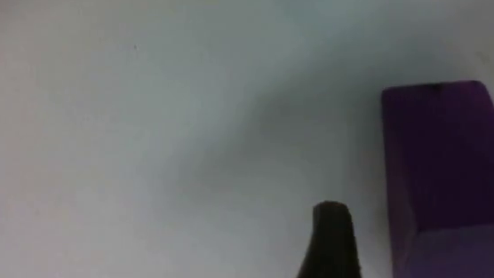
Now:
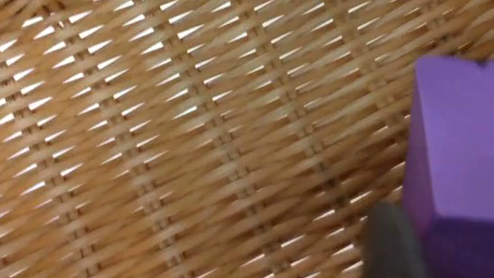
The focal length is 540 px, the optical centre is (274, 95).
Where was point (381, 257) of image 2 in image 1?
on the gripper
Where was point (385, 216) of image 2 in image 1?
on the gripper
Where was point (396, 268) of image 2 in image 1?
on the gripper
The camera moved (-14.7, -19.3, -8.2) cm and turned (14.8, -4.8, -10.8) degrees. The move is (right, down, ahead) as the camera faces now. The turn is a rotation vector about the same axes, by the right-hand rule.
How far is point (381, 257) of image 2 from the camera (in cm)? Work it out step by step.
In image 1: it moves with the camera, so can't triangulate
Depth ≈ 9.2 cm
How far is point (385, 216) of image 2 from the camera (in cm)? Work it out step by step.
In image 1: it moves with the camera, so can't triangulate
Depth ≈ 10.8 cm
